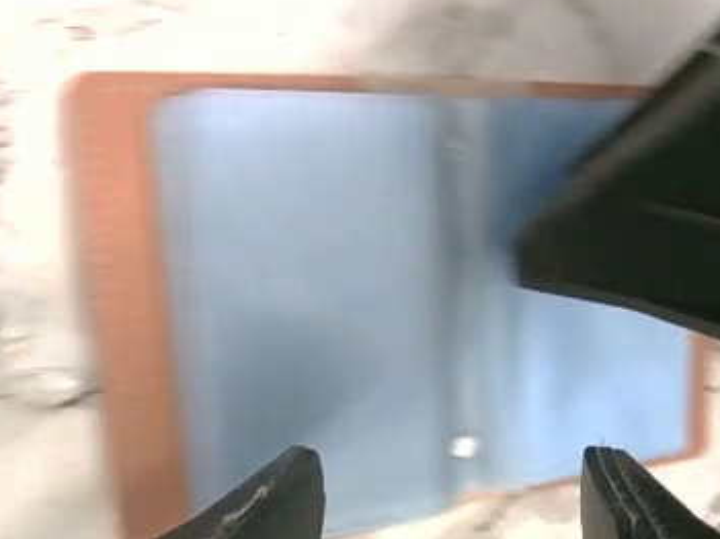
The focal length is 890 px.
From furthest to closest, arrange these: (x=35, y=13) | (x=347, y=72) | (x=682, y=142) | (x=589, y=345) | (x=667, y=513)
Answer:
(x=589, y=345)
(x=347, y=72)
(x=35, y=13)
(x=682, y=142)
(x=667, y=513)

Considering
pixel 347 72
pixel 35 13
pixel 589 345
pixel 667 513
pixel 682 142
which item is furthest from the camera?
pixel 589 345

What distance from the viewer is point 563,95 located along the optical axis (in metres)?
0.220

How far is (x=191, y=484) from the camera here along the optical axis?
0.197m

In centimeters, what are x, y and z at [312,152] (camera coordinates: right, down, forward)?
(-0.9, -2.4, 19.6)

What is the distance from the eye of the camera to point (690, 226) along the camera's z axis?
0.538 feet

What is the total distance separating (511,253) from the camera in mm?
212

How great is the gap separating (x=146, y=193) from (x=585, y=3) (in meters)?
0.115

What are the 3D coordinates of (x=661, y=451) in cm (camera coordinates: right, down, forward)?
(8.4, 5.1, 23.7)

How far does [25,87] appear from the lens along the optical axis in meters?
0.180

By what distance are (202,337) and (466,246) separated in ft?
0.204

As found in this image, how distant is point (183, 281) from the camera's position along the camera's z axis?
7.61 inches

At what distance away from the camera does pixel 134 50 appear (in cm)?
18.6

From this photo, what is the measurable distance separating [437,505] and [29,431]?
9.3 cm

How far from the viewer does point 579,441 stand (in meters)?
0.225

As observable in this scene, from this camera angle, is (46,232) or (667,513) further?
(46,232)

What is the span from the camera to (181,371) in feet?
0.638

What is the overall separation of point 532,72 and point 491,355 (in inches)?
2.73

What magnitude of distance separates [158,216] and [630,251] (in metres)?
0.096

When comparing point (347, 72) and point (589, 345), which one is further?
point (589, 345)

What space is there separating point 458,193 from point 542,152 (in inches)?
1.03

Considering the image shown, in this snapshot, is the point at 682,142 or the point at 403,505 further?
the point at 403,505

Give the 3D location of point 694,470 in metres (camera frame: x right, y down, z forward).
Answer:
(0.100, 0.060, 0.251)
